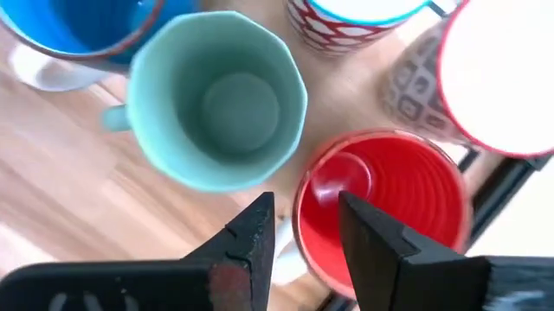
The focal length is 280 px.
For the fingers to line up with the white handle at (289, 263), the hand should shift 0.003 m to the left.
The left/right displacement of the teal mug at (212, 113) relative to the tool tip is 0.069 m to the left.
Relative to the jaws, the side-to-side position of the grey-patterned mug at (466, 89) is 0.076 m to the right.
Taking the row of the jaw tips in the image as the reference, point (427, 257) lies below it.
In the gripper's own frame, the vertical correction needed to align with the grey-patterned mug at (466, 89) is 0.040 m up.
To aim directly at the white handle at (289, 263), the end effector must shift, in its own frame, down.
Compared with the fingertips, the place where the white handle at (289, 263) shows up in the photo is lower.
